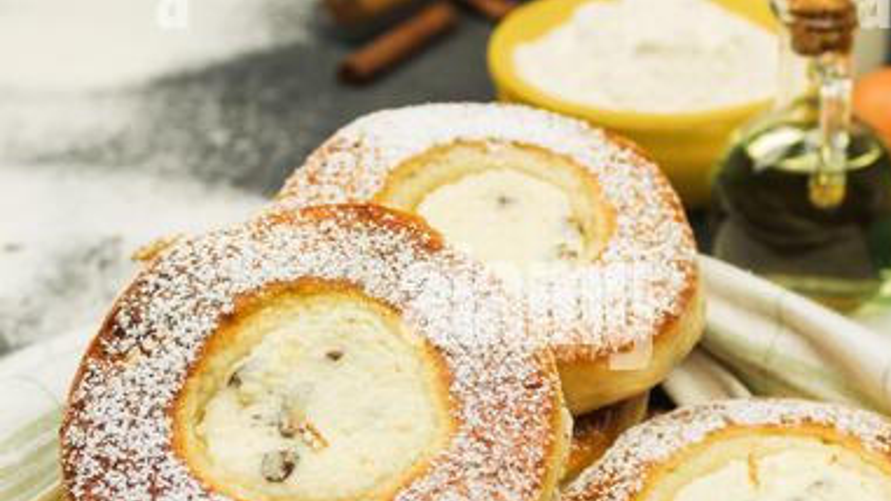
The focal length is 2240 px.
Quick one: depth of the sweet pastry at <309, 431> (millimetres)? Maybe 563 mm.
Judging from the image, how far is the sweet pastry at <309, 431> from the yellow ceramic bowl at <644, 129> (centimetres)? Straight line: 26.7 cm.
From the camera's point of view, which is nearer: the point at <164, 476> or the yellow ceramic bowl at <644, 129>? The point at <164, 476>, by the look of it.
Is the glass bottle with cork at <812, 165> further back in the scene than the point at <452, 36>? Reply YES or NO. NO
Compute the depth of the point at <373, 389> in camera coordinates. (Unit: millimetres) It's about 571 mm away.
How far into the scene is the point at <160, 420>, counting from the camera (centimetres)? Estimated at 56.0 cm.
